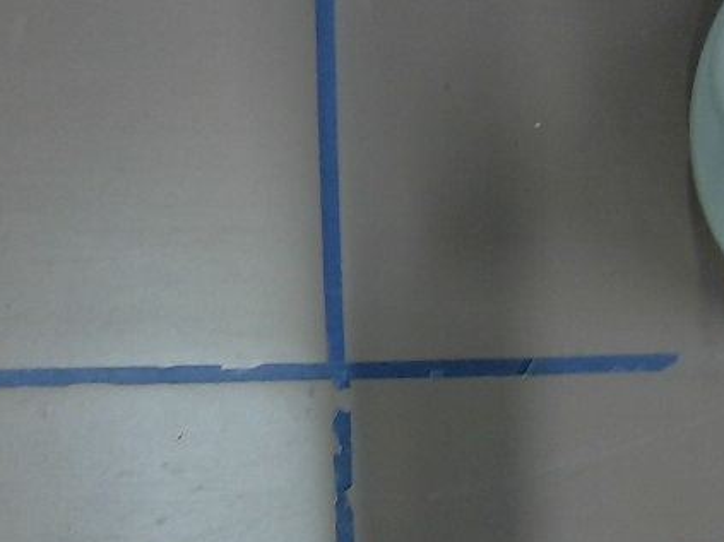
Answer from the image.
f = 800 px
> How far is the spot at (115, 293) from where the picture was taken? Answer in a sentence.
It's about 14.3 in away.
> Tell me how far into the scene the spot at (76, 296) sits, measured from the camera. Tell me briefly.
Depth: 14.3 in.
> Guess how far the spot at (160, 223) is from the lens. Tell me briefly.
Looks like 14.2 in.
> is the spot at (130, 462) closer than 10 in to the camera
nope
